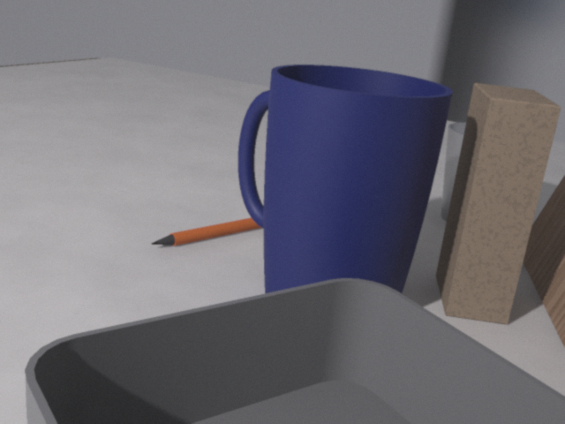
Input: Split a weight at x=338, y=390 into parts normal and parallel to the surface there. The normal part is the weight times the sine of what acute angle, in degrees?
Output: 90
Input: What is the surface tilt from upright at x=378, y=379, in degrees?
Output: 0
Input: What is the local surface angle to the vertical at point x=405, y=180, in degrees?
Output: 3
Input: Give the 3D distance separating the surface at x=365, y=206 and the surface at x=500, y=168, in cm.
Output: 7.7
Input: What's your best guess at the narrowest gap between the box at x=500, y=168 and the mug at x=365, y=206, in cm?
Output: 1.8
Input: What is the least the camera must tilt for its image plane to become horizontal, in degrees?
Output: 70
